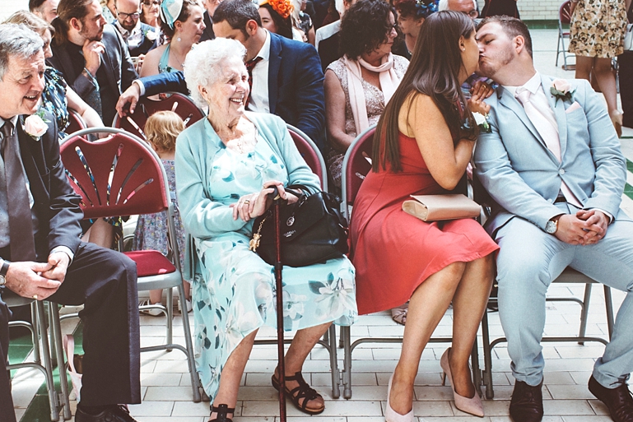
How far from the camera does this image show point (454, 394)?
131 inches

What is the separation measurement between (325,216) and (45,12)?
346 cm

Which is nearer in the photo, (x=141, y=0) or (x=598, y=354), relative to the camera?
(x=598, y=354)

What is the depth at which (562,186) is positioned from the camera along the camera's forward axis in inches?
137

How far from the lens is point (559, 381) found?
355cm

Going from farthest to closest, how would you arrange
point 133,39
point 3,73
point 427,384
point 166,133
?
point 133,39, point 166,133, point 427,384, point 3,73

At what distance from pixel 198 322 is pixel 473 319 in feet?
3.41

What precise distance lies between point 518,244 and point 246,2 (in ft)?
6.35

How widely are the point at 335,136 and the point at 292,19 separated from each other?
107 inches

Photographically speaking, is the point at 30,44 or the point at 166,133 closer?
the point at 30,44

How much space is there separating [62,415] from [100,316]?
485mm

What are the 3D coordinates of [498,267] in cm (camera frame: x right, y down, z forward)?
(67, 21, 321)

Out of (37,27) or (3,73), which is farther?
(37,27)

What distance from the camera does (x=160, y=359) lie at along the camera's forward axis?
375cm

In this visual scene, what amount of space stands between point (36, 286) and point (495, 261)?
1665 millimetres

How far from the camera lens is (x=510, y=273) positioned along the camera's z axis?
3.14m

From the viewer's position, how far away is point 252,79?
4366 mm

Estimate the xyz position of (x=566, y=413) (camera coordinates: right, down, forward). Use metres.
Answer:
(0.93, 0.75, 3.27)

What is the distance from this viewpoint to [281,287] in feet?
10.1

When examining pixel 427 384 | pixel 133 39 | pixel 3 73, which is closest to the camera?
pixel 3 73

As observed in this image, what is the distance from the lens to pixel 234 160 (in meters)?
3.29

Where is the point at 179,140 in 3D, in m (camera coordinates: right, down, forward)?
(-0.53, -0.27, 3.26)

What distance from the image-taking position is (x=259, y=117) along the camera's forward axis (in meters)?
3.44
